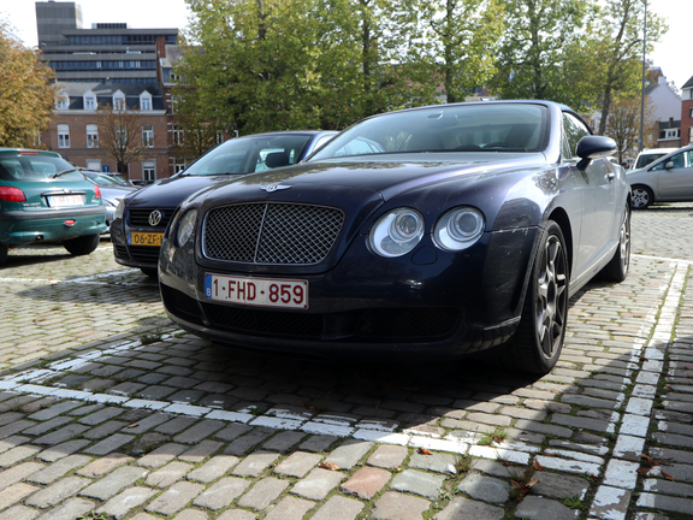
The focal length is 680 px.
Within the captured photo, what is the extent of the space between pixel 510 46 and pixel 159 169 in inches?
1696

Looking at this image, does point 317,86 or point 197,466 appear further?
point 317,86

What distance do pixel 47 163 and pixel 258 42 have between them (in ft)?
80.8

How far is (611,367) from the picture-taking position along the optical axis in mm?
3888

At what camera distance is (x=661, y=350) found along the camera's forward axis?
426cm

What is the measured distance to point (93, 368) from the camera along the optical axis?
4067 millimetres

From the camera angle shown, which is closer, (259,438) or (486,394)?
(259,438)

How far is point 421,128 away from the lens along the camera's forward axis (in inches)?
186

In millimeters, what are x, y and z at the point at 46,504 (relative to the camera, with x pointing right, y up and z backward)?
(-1049, -855, -2370)

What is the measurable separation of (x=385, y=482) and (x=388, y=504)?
17cm

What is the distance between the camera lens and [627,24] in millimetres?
39454

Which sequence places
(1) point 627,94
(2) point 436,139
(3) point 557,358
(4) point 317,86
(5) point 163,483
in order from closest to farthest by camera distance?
(5) point 163,483 → (3) point 557,358 → (2) point 436,139 → (4) point 317,86 → (1) point 627,94

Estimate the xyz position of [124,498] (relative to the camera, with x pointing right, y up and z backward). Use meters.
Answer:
(-0.78, -0.84, -2.40)

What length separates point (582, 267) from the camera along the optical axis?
4.59m

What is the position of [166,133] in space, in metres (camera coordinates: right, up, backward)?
(-18.99, 13.40, -71.77)

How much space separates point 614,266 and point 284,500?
516 cm

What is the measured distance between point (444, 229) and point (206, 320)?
1330 millimetres

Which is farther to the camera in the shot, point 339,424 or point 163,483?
point 339,424

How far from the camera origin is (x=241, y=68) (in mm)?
33189

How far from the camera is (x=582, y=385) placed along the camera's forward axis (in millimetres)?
3570

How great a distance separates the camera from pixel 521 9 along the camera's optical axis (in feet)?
127

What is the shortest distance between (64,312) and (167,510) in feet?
13.6

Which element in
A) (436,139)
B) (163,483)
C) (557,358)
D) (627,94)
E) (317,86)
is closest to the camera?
(163,483)
